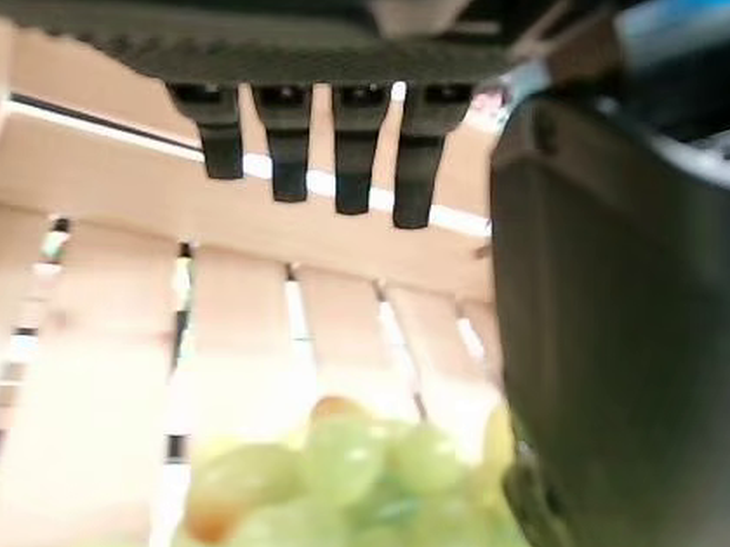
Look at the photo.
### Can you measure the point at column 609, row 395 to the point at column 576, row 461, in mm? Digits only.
16

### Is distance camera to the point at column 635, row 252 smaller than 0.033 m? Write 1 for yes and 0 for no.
0

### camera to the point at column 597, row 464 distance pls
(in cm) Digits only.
8.0

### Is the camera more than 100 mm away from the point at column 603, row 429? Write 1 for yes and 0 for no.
0

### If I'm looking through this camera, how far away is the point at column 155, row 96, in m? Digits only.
0.248

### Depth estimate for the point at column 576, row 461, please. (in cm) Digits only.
8.3

